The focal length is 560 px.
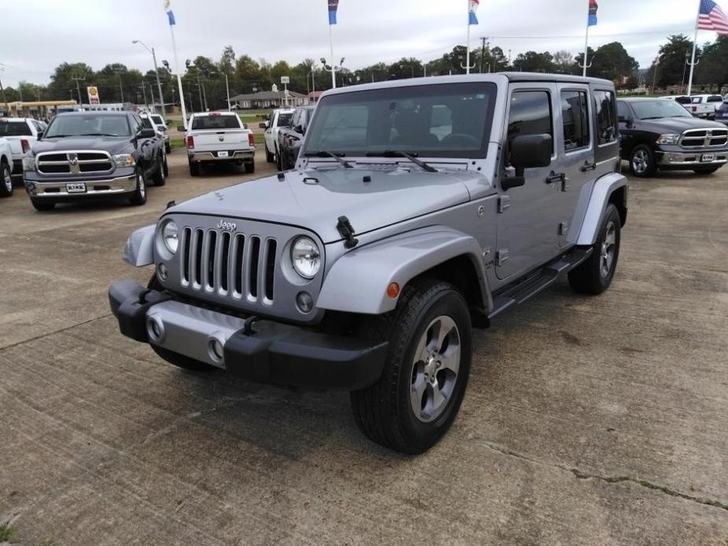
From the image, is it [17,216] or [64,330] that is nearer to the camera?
[64,330]

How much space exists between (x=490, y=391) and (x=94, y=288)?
13.8 feet

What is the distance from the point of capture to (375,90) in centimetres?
394

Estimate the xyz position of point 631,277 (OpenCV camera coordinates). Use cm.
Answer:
(278, 4, 584)

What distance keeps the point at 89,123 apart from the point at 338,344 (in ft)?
34.7

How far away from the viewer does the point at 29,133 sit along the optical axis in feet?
48.0

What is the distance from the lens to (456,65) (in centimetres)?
5853

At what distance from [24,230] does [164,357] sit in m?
6.69

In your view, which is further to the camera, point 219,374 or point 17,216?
point 17,216

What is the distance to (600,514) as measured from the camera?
244 cm

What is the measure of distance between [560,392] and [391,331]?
5.17 ft

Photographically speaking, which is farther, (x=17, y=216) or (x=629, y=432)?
(x=17, y=216)

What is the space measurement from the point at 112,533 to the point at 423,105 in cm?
294

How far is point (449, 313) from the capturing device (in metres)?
2.79

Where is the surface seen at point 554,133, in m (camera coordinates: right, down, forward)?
(1.41, -1.04, 4.18)

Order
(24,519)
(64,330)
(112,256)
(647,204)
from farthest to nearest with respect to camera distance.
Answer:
(647,204), (112,256), (64,330), (24,519)

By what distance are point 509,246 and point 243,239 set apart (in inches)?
70.1

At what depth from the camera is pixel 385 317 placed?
2.49 metres

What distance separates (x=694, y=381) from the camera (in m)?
3.60

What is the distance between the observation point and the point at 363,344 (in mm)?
2391

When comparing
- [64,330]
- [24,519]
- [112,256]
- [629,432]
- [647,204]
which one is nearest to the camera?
[24,519]

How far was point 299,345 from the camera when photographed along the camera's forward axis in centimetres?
237

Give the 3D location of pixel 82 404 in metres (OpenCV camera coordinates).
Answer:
(-1.74, 0.81, 3.47)
